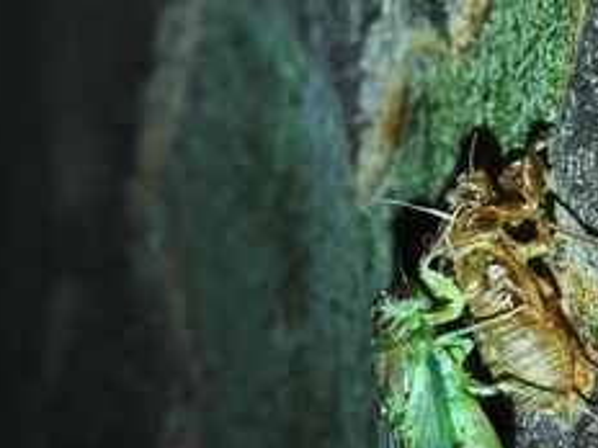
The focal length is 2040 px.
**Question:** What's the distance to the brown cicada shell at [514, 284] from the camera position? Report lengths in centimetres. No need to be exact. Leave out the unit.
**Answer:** 21

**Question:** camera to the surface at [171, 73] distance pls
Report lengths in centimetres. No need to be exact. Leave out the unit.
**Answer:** 26

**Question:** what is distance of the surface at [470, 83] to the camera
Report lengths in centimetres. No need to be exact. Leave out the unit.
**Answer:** 22

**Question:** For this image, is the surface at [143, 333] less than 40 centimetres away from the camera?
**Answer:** Yes.

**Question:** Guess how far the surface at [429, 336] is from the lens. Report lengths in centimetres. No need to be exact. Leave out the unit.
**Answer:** 23

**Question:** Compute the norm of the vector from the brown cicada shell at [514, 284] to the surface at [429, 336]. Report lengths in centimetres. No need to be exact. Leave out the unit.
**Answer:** 2

